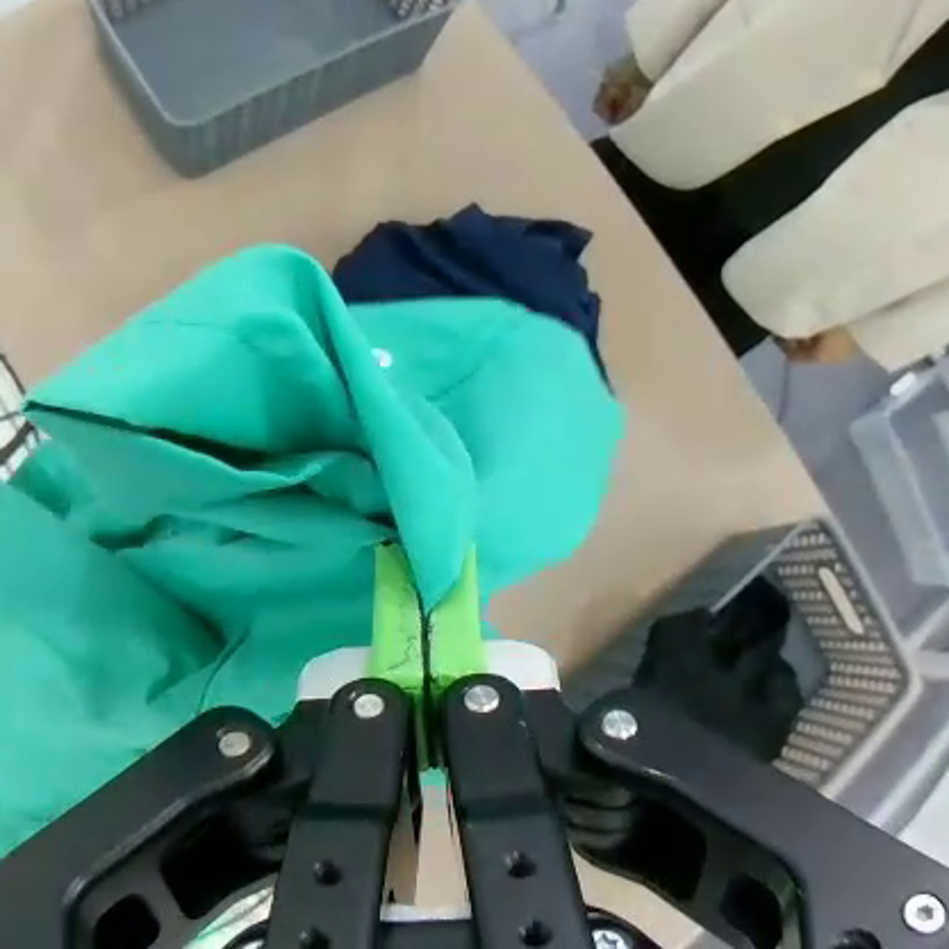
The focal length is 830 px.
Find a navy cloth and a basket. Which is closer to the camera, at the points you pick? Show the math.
Navy cloth: at (522, 260), depth: about 66.1 cm
Basket: at (267, 3), depth: about 76.4 cm
Depths: 66.1 < 76.4
Closer: navy cloth
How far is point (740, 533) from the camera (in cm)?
81.1
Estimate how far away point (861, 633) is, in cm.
73.1
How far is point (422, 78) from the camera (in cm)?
79.9
